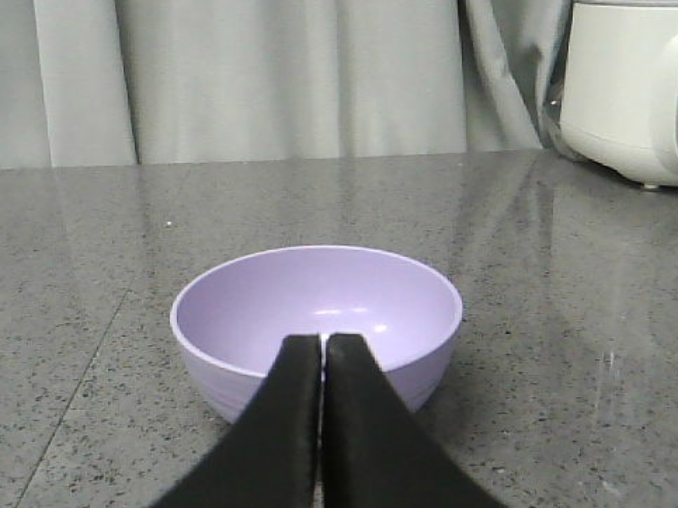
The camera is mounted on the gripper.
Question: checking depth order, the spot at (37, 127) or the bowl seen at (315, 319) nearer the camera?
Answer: The bowl seen at (315, 319)

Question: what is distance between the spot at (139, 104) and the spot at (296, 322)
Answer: 49.2 cm

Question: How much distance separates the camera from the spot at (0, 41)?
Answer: 73.9 cm

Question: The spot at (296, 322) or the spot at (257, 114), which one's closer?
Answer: The spot at (296, 322)

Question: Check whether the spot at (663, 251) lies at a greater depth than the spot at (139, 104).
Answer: No

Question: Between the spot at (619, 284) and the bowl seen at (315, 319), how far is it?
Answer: 22.3 cm

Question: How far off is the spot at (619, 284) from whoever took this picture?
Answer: 47.8 cm

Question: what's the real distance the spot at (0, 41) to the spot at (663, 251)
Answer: 67.7 cm

